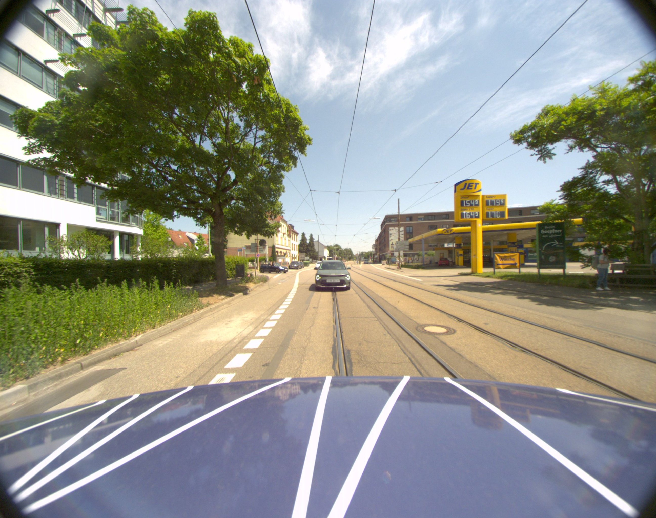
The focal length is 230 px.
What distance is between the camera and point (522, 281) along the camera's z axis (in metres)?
13.7

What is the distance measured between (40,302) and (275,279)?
16740 millimetres

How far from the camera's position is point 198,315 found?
725 centimetres

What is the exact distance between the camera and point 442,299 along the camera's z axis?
9.36 meters

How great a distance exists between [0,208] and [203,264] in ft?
31.2

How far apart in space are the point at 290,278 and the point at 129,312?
52.3ft

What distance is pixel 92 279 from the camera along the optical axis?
8530mm

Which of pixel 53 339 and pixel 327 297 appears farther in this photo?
pixel 327 297

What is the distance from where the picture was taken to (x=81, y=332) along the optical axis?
4127 mm

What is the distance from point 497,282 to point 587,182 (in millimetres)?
7253

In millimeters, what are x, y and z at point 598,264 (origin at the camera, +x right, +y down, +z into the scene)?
(11350, 121, 9693)

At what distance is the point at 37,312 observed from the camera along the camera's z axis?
3652 millimetres

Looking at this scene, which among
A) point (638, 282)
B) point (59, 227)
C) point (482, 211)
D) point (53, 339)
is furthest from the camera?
point (482, 211)

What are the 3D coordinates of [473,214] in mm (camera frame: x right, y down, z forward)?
(11907, -3937, 19085)

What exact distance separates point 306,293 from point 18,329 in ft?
29.5

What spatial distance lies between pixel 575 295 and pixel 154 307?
15076 mm

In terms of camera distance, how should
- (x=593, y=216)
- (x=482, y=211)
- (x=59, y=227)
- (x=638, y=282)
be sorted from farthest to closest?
(x=482, y=211)
(x=59, y=227)
(x=593, y=216)
(x=638, y=282)

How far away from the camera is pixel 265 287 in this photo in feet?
49.4

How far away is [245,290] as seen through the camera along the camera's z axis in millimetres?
12449

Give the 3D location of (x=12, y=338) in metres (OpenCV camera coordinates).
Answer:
(-4.67, 1.14, 3.39)

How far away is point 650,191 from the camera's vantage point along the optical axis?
387 inches

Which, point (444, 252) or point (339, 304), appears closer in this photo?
point (339, 304)

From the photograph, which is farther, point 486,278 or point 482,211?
point 482,211
